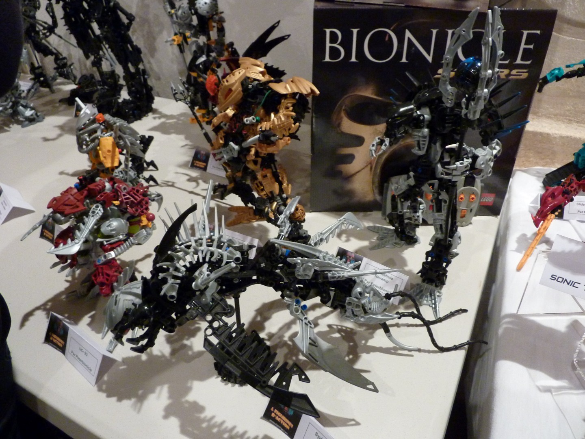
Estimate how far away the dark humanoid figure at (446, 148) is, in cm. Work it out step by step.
Edge pixels: (497, 8), (436, 317)
Physical span ≈ 33.6 cm
Span in pixels = √((497 - 436)² + (317 - 8)²) = 315 px
Focal length ≈ 420 px
Depth = focal length · physical span / span in pixels = 420 · 33.6 / 315 = 44.8 cm
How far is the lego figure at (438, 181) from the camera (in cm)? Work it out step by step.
Edge pixels: (498, 7), (388, 245)
Physical span ≈ 28.1 cm
Span in pixels = √((498 - 388)² + (245 - 7)²) = 262 px
Depth = focal length · physical span / span in pixels = 420 · 28.1 / 262 = 45.0 cm
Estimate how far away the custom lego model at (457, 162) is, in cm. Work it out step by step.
Edge pixels: (497, 8), (436, 315)
Physical span ≈ 33.5 cm
Span in pixels = √((497 - 436)² + (315 - 8)²) = 313 px
Depth = focal length · physical span / span in pixels = 420 · 33.5 / 313 = 45.0 cm
